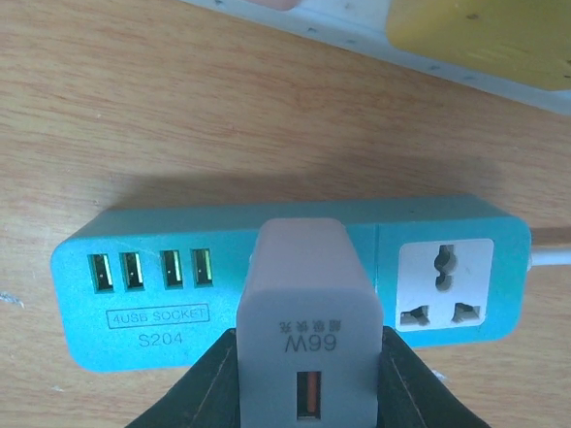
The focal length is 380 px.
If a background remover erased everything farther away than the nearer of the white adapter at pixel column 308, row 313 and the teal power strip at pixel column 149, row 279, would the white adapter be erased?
no
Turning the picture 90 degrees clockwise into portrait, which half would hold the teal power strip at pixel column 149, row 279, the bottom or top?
top
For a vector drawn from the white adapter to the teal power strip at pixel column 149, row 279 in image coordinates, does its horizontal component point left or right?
left
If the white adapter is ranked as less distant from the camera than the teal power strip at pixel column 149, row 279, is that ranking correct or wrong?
correct
